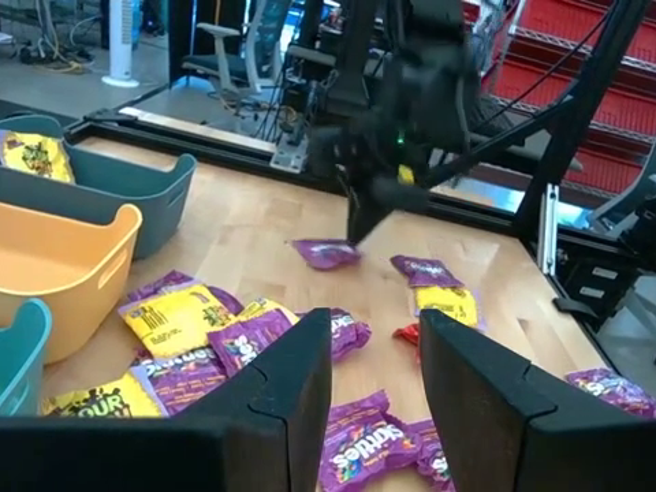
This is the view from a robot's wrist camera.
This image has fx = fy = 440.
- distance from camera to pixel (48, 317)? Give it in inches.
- Approximately 10.2 in
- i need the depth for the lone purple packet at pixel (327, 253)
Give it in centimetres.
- Approximately 55.6 cm
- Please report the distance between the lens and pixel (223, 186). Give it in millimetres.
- Approximately 660 mm
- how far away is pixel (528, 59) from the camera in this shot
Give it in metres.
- Approximately 2.568 m
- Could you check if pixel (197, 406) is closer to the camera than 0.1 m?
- Yes
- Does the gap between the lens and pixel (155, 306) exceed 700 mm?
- No
